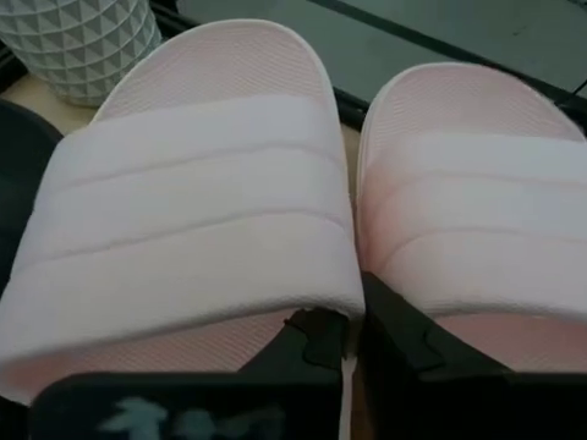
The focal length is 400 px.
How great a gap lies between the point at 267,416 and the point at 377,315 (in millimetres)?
46

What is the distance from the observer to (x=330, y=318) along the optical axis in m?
0.076

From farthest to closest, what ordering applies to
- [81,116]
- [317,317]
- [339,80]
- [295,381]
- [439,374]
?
1. [339,80]
2. [81,116]
3. [317,317]
4. [439,374]
5. [295,381]

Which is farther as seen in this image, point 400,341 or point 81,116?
point 81,116

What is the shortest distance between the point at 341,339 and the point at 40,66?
40.6 cm

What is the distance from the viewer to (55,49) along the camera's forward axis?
341mm

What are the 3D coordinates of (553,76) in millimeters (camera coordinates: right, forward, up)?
(988, 1458, 547)

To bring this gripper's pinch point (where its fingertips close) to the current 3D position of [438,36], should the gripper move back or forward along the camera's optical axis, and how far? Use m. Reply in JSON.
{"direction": "forward", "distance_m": 1.487}

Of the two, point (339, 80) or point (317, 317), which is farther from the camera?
point (339, 80)

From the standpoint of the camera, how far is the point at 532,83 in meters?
1.443

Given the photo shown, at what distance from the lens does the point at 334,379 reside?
3.5 centimetres

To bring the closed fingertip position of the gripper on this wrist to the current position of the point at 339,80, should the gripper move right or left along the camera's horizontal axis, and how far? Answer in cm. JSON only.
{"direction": "right", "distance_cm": 16.3}

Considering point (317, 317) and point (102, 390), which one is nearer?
point (102, 390)

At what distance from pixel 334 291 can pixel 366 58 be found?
5.397 feet

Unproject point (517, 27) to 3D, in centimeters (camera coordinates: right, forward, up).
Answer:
(92.6, 158.8, 79.5)

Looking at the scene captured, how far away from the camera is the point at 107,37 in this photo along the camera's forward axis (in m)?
0.350

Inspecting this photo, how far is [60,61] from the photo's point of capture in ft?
1.158

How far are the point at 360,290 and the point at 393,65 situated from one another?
1.620m

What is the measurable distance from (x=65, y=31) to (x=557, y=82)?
1.660m

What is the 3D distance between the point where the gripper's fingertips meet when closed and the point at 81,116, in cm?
39.3

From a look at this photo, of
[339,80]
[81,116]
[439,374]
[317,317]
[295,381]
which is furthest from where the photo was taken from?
[339,80]

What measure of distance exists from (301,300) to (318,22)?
5.980ft

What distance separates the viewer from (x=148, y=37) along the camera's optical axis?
0.390 metres

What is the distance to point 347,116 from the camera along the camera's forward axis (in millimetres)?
355

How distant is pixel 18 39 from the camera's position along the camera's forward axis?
1.095ft

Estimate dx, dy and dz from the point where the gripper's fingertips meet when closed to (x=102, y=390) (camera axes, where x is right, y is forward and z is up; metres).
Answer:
(-0.031, -0.074, 0.004)

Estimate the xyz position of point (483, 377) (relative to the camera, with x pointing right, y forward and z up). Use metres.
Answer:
(0.020, 0.040, -0.016)
